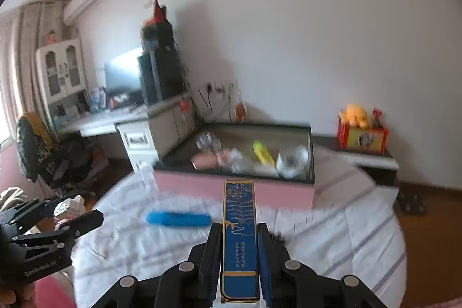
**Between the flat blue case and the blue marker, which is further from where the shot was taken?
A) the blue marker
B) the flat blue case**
A

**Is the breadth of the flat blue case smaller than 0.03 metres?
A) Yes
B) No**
A

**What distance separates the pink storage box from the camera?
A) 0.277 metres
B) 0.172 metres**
A

